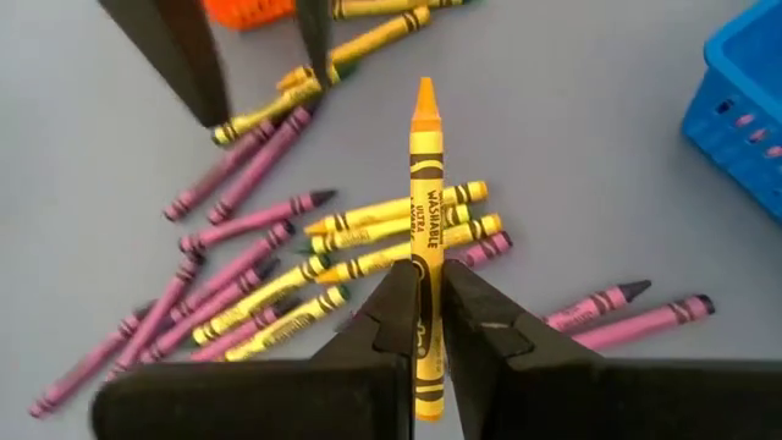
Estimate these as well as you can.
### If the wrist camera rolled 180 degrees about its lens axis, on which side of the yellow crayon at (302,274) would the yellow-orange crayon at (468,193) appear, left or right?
Left.

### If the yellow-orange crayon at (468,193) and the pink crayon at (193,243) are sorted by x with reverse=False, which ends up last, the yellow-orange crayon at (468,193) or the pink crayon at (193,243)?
The yellow-orange crayon.

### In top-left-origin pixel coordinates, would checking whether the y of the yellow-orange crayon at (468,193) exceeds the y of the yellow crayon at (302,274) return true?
No.

